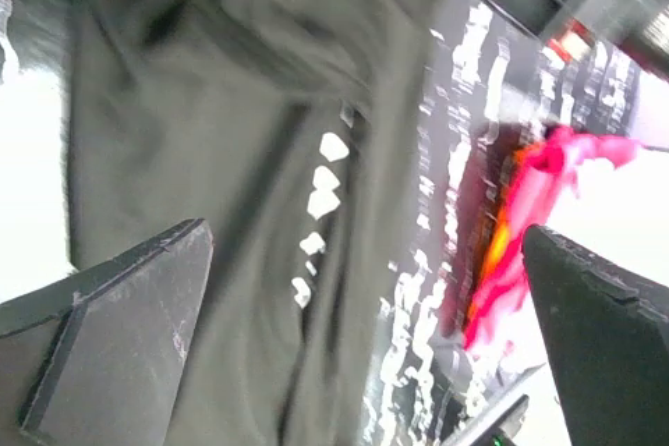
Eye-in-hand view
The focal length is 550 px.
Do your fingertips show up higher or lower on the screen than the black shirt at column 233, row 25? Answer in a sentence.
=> In the picture, the fingertips appear lower than the black shirt at column 233, row 25.
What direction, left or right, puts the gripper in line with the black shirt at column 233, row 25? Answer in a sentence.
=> To line up with the black shirt at column 233, row 25, the gripper must shift left.
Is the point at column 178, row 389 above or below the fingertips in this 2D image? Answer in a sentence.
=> The point at column 178, row 389 appears below the fingertips in the 2D image.
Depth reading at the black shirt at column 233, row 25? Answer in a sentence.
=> Seen from the camera, the black shirt at column 233, row 25 lies at a depth of 229 mm.
